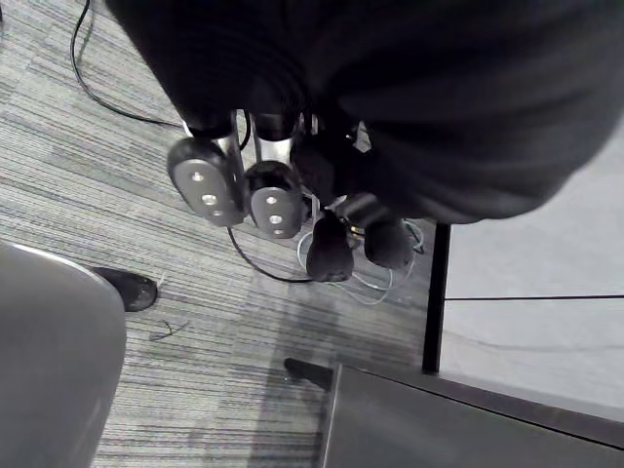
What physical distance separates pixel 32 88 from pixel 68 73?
0.211 feet

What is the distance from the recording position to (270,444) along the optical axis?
57.3 cm

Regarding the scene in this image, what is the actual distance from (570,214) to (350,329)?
54.9cm

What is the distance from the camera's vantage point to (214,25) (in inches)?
1.99

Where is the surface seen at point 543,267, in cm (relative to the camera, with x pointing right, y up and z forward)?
(49.2, -5.1, 64.2)

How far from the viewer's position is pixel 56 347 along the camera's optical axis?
0.276ft

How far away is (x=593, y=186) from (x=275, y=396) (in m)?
0.796

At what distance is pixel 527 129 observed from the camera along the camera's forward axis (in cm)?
4.5

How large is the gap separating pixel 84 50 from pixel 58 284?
685mm

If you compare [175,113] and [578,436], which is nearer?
[578,436]

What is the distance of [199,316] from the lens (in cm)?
54.9

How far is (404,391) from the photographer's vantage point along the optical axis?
31.7 cm

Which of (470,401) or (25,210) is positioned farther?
(25,210)

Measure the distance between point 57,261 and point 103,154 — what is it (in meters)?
0.544

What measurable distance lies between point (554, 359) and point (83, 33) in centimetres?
111.6

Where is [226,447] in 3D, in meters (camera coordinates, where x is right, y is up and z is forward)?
(-0.174, -0.371, 0.532)

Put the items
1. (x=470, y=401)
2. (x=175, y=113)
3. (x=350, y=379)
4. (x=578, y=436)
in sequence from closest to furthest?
1. (x=578, y=436)
2. (x=470, y=401)
3. (x=350, y=379)
4. (x=175, y=113)

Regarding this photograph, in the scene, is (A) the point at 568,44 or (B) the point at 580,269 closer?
(A) the point at 568,44

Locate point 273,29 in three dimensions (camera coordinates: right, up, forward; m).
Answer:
(-0.008, 0.037, 0.050)

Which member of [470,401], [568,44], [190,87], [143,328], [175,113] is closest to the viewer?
[568,44]

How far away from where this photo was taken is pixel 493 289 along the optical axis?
71.8 centimetres

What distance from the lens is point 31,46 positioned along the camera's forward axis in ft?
1.621

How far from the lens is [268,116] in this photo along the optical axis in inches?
3.08
